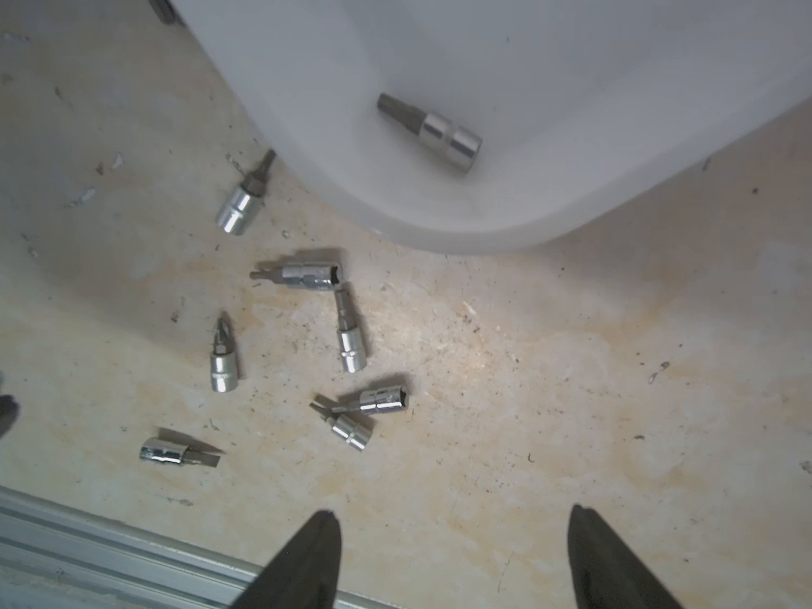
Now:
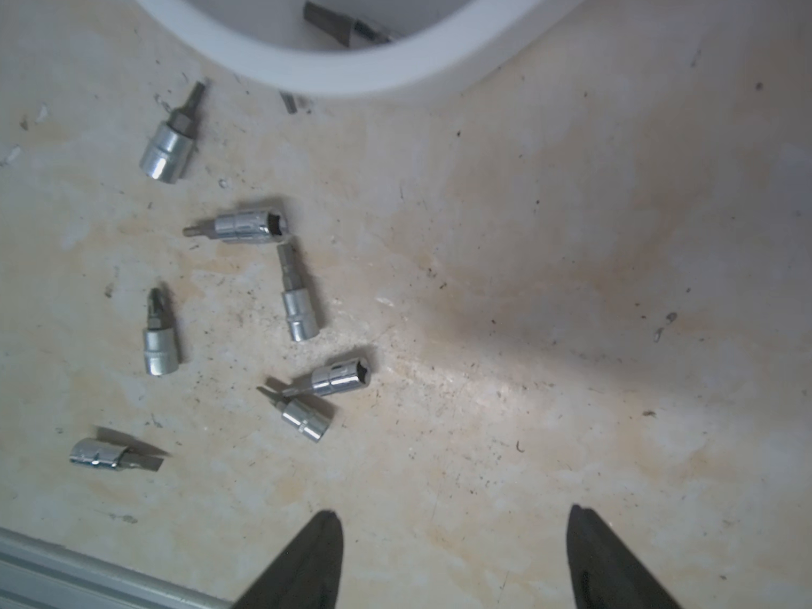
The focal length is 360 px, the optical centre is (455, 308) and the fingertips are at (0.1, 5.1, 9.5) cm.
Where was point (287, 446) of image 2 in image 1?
[330, 450]
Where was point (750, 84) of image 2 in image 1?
[748, 188]
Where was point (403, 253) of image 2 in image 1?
[444, 301]
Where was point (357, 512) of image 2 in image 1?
[388, 503]
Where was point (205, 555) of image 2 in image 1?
[253, 532]
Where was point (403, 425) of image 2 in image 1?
[434, 437]
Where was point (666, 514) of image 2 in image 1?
[646, 513]
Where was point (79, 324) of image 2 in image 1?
[146, 343]
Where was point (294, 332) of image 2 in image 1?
[348, 365]
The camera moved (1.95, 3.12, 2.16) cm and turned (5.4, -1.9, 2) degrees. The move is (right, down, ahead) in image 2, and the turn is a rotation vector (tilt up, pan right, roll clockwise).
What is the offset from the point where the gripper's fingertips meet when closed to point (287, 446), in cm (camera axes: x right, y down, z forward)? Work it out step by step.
Same point in image 1: (330, 450)
Lens distortion: small
Without the rotation = (330, 450) rotated by (-5.4, 1.9, -2) degrees = (344, 493)
Disparity in x = 344 - 287 = 57 px
Pixels from centre = 344 - 455 = -111 px
Depth = (focal length × move right - pixels from centre × move ahead) / disparity = (360 × 1.95 - (-111) × 2.16) / 57 = (702 - (-239.76)) / 57 = 941.76 / 57 = 16.5 cm
Right of the camera ≈ -7.7 cm
Down from the camera ≈ 5.9 cm
From the fingertips = (right, down, depth) - fingertips = (-7.7, 5.9, 16.5) - (0.1, 5.1, 9.5) = (-7.8, 0.8, 7.0) cm
Would closing now pinch that exact spot? no
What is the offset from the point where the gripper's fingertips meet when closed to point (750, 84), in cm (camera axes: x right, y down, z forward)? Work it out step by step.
Same point in image 1: (748, 188)
Lens distortion: small
Without the rotation = (748, 188) rotated by (-5.4, 1.9, -2) degrees = (756, 212)
Disparity in y = 212 - 84 = 128 px
Pixels from centre = 212 - 308 = -96 px
Depth = (focal length × move down - pixels from centre × move ahead) / disparity = (360 × 3.12 - (-96) × 2.16) / 128 = (1123.2 - (-207.36)) / 128 = 1330.56 / 128 = 10.4 cm
Right of the camera ≈ 8.5 cm
Down from the camera ≈ -6.1 cm
From the fingertips = (right, down, depth) - fingertips = (8.5, -6.1, 10.4) - (0.1, 5.1, 9.5) = (8.4, -11.2, 0.9) cm
Would closing now pinch that exact spot? no
